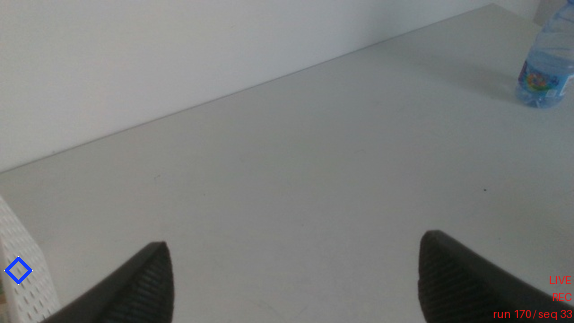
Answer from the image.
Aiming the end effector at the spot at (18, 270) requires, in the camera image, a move down.
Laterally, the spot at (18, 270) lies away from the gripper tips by nine inches left.
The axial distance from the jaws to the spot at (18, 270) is eight inches.
